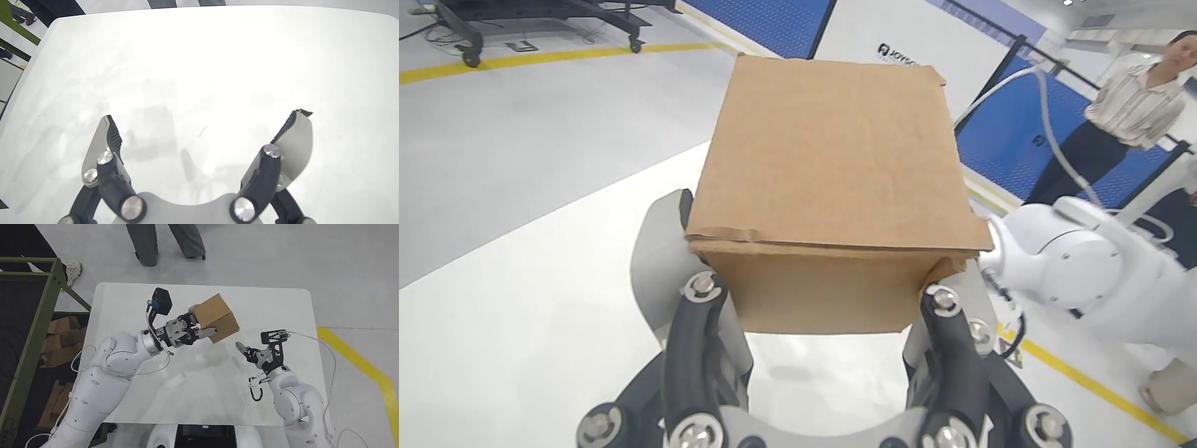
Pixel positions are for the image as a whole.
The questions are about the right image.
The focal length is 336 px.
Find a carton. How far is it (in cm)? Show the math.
Location: (832, 179)
Endpoints: (695, 192), (970, 206)
Apparent size = √((970 − 695)² + (206 − 192)²) = 275 px
True size ≈ 7.7 cm
Depth = focal length × true size / apparent size = 336 × 7.7 / 275 = 9.4 cm
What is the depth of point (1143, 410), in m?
1.643
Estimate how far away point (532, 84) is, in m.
1.489
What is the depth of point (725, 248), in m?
0.085
